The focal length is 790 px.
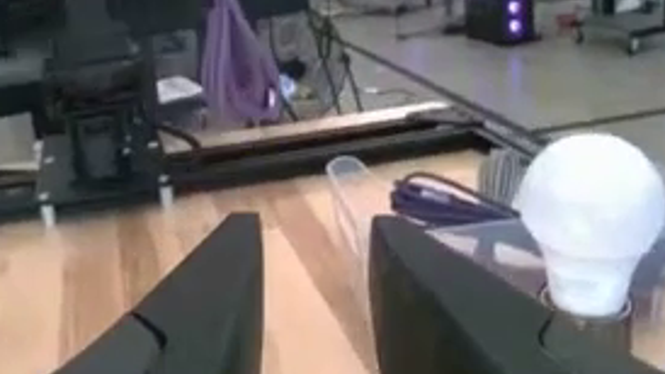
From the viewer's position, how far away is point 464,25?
4.859 metres

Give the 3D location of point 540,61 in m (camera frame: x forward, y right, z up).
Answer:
(4.349, 1.092, 0.675)

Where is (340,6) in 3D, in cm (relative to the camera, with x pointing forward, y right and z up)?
(547.4, 4.9, 125.7)

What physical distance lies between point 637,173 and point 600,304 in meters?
0.059

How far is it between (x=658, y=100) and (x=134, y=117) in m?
3.309

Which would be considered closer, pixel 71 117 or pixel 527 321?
pixel 527 321

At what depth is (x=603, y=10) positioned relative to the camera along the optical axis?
460.9 cm

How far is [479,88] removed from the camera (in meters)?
3.923

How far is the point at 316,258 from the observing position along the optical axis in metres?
0.594

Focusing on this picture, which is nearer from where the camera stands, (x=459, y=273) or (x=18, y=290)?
(x=459, y=273)

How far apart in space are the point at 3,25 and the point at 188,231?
323 mm

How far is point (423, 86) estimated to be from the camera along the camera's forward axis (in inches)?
157.89

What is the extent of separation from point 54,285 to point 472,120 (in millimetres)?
441

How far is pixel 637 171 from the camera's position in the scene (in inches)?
13.41

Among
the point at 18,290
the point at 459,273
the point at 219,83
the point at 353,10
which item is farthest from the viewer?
the point at 353,10

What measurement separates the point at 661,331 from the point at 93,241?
0.412 meters

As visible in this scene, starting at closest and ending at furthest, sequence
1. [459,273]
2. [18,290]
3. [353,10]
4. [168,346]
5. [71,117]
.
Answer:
[168,346]
[459,273]
[18,290]
[71,117]
[353,10]

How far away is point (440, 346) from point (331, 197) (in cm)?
62.3

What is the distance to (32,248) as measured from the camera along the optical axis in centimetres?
62.9

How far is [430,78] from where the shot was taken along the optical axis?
13.652 feet

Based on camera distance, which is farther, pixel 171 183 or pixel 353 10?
pixel 353 10

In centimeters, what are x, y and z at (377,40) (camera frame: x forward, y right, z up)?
(486.0, 26.3, 90.1)

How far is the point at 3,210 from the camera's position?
681 millimetres
